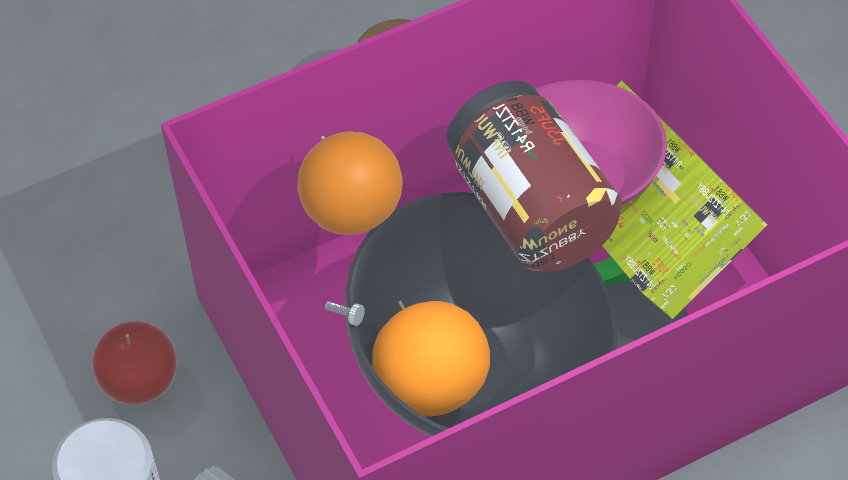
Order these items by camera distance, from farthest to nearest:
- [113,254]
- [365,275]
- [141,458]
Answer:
1. [113,254]
2. [365,275]
3. [141,458]

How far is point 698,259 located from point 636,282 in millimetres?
46

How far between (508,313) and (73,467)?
0.338 meters

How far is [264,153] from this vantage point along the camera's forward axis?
1367mm

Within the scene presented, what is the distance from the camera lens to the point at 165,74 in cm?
159.6

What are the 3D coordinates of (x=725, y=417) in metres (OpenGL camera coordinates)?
(0.213, -0.125, -1.354)

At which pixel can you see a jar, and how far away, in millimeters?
(533, 176), 1263 millimeters

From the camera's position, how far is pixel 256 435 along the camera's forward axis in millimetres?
1407

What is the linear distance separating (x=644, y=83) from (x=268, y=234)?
1.094 feet

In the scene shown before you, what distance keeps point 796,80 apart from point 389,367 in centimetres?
33.9

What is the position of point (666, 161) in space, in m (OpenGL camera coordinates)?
(0.175, 0.057, -1.383)

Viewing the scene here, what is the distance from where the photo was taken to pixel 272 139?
4.459 feet

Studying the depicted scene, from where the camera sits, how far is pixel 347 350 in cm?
144.3

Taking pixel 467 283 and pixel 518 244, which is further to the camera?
pixel 467 283

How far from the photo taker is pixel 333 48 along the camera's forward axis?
5.278 ft

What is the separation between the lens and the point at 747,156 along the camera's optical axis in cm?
142.2

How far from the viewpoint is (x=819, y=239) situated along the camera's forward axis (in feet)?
4.489

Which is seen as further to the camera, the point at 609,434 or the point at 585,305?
the point at 585,305
